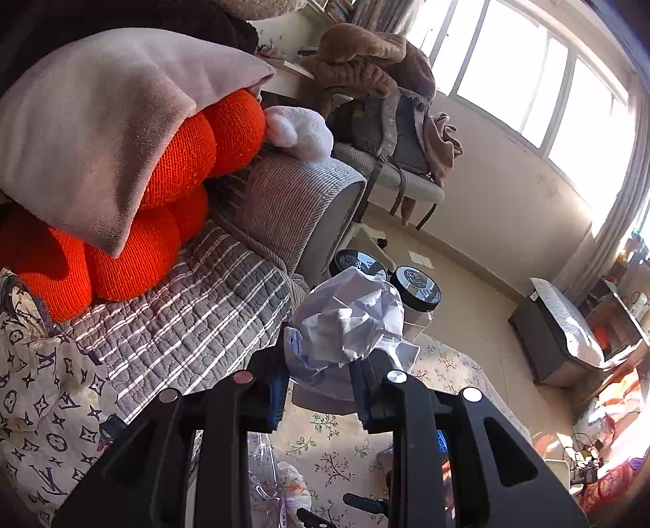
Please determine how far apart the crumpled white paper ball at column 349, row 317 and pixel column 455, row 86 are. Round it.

Approximately 1.83m.

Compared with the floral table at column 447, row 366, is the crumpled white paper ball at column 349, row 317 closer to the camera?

Yes.

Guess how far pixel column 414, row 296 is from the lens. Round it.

Approximately 0.36m.

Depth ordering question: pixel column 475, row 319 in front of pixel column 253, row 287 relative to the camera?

No.

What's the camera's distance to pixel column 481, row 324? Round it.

Approximately 1.15m.

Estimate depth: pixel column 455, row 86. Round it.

Approximately 1.14m.

